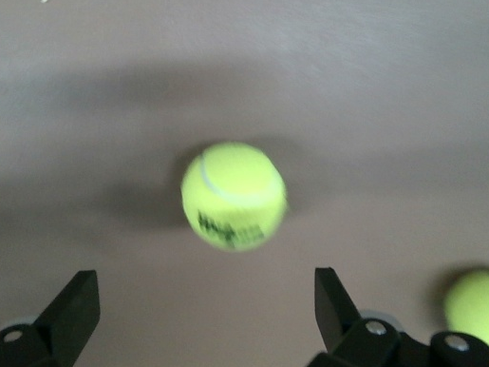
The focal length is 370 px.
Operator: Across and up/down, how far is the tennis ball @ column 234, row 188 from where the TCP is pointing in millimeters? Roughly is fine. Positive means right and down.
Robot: +13, -24
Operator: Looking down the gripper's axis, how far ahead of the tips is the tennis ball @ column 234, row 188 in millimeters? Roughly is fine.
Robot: 66
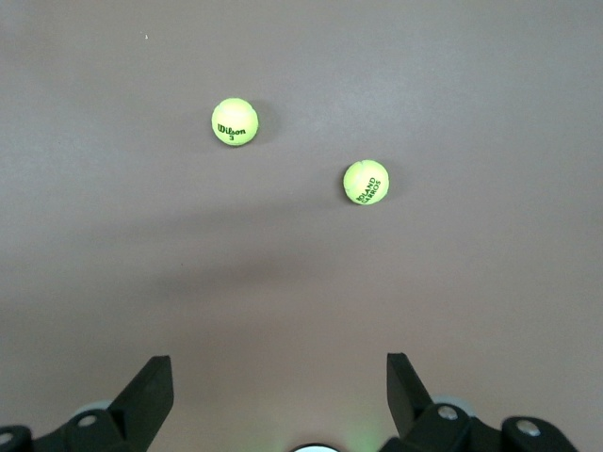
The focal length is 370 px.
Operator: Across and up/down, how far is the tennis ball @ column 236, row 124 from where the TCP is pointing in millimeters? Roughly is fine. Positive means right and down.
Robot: -82, -164
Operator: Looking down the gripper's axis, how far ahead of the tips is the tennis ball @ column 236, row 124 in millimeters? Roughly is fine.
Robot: 378
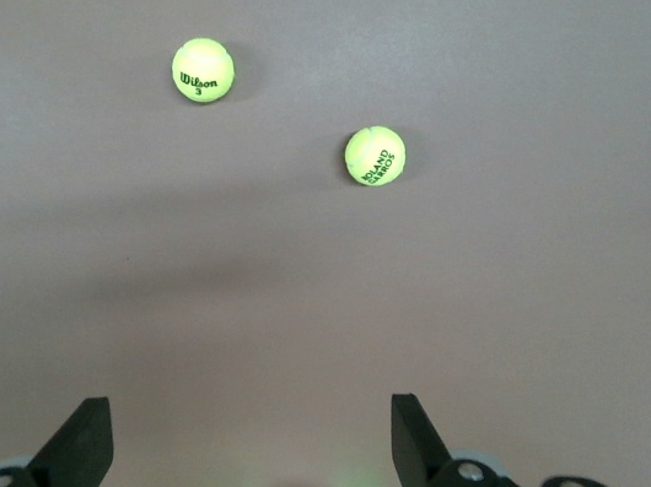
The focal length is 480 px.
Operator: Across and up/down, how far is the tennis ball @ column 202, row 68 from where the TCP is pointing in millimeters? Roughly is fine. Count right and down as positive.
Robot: -72, -192
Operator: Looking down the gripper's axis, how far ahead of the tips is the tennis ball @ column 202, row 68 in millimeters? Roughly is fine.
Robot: 367
